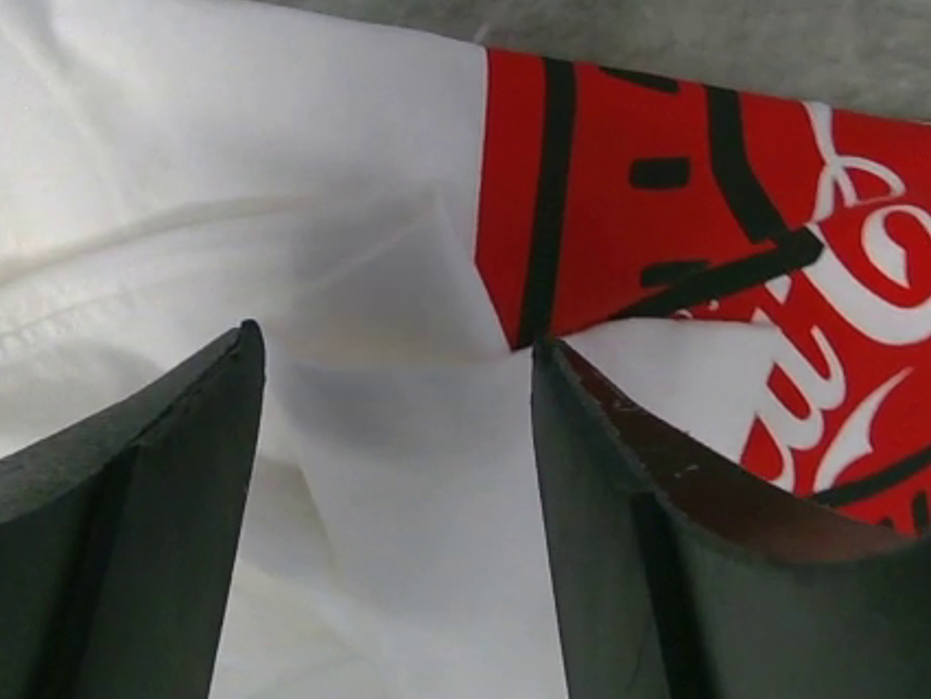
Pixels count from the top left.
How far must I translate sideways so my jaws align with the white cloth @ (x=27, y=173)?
77 mm to the left
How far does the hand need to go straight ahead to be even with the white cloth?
40 mm
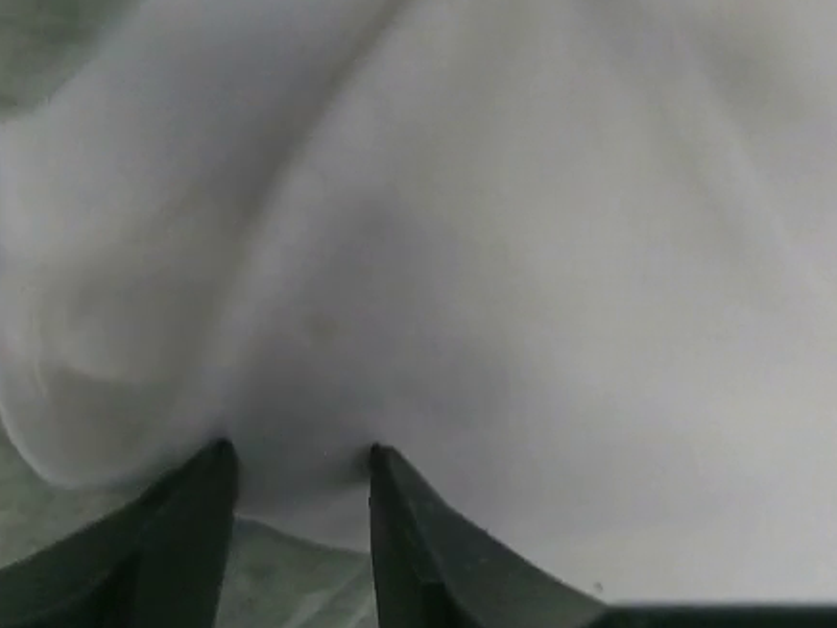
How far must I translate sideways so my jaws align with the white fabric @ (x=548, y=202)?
49 mm to the right
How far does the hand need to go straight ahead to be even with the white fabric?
35 mm
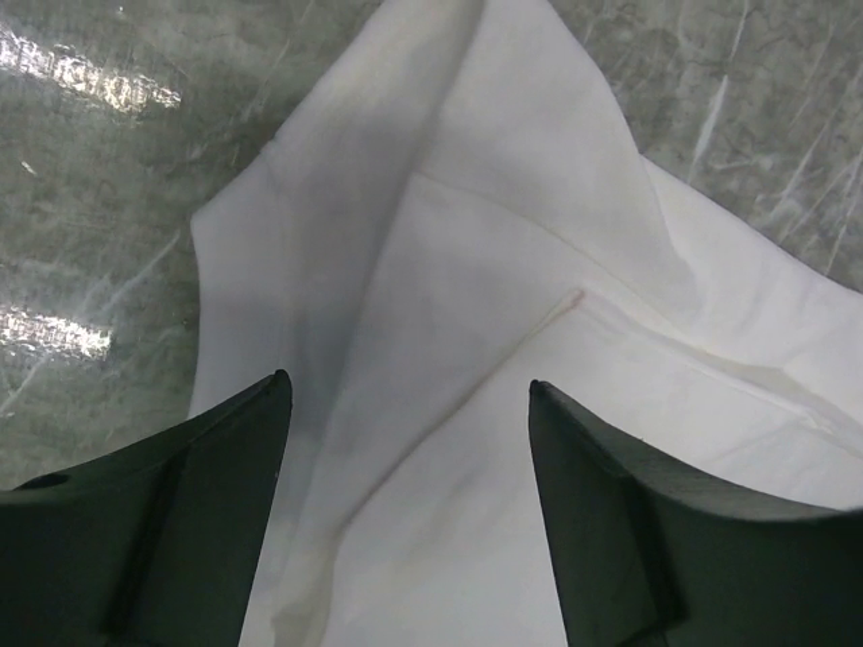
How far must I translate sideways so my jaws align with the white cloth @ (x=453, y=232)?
13 mm to the right
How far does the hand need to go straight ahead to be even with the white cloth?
58 mm
